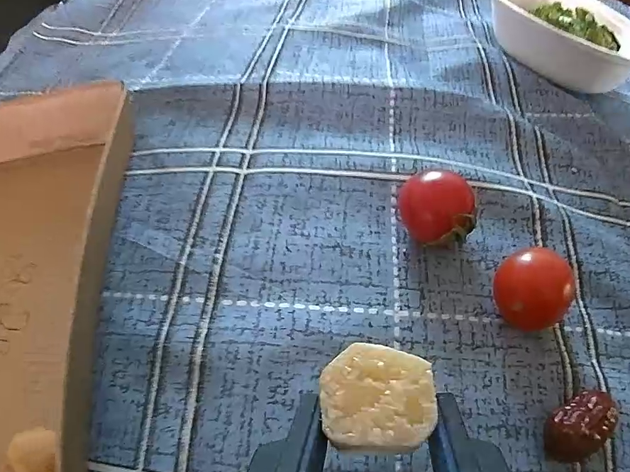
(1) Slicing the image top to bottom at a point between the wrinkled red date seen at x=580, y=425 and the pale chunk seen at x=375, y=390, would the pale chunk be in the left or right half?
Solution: left
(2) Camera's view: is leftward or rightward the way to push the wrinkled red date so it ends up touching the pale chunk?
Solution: leftward
